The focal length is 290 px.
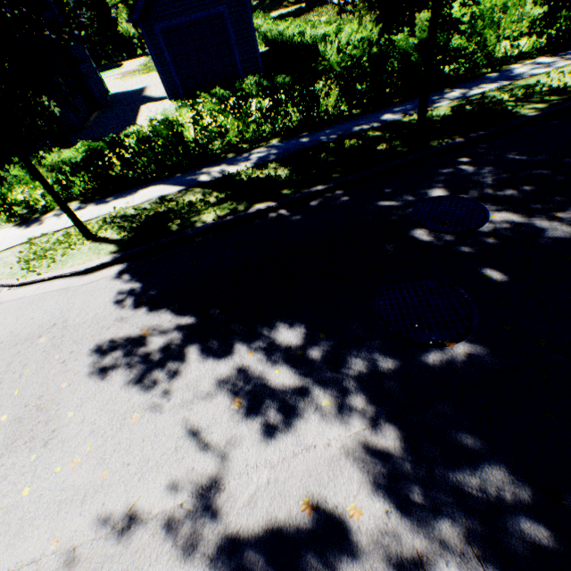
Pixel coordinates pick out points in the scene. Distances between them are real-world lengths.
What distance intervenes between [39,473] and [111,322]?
203 centimetres

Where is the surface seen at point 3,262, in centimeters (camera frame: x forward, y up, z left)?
(632, 50, 625)

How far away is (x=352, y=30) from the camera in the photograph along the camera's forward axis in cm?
1055

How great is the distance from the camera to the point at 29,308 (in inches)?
202

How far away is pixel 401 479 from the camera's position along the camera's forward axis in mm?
2453

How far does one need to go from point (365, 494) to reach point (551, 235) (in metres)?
4.24

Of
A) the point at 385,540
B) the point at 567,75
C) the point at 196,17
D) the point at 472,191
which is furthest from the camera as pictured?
the point at 196,17

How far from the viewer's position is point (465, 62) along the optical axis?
8.26 metres

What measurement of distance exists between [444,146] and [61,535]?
8378mm

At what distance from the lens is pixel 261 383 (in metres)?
3.31

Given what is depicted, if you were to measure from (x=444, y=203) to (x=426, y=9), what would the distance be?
10.8ft

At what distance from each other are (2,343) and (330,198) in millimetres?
6234

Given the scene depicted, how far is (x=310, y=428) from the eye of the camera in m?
2.87

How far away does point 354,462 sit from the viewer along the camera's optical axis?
8.54 feet

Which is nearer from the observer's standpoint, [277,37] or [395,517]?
[395,517]

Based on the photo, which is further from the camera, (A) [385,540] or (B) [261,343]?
(B) [261,343]

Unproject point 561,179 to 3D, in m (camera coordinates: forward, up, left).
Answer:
(4.79, 1.77, -4.64)

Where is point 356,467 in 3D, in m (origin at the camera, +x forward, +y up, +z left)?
(2.57, -1.64, -0.64)

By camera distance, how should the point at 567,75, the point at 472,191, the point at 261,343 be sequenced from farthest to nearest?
1. the point at 567,75
2. the point at 472,191
3. the point at 261,343

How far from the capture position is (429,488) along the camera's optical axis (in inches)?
93.6

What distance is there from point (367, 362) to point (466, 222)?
2981 mm

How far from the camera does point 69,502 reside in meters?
2.83

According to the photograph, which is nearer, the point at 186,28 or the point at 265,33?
the point at 186,28
